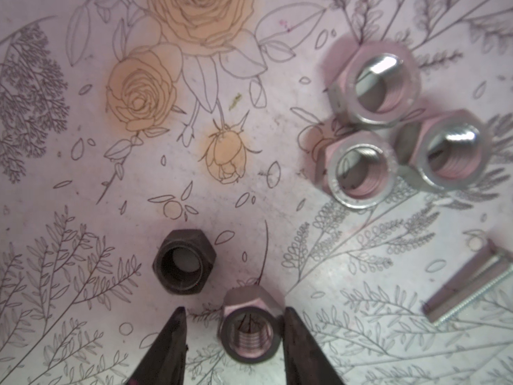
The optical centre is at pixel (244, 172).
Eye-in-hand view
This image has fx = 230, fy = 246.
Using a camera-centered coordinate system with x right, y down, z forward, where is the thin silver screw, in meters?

(0.094, 0.028, 0.085)

